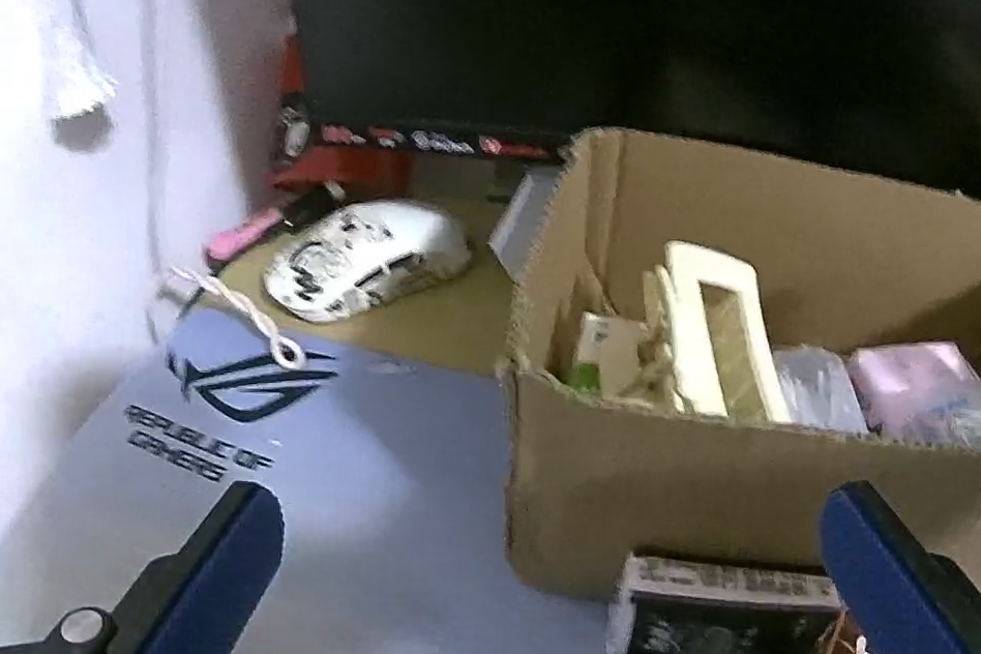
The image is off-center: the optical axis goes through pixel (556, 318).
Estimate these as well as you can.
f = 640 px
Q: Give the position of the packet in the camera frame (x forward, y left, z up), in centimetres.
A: 16.1, -4.7, -8.6
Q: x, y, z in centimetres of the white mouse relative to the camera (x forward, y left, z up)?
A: 32.1, 9.6, 2.8
